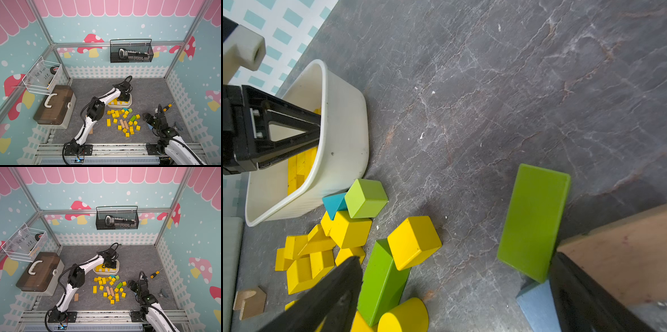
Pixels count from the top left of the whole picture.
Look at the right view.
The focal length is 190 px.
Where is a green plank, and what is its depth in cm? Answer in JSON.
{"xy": [534, 221], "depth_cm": 10.9}
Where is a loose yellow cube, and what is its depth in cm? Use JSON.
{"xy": [413, 242], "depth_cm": 15.3}
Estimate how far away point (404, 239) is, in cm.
15.9
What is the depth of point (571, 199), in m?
0.127
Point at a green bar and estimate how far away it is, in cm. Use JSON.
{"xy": [381, 280], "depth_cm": 16.6}
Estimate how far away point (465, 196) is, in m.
0.170
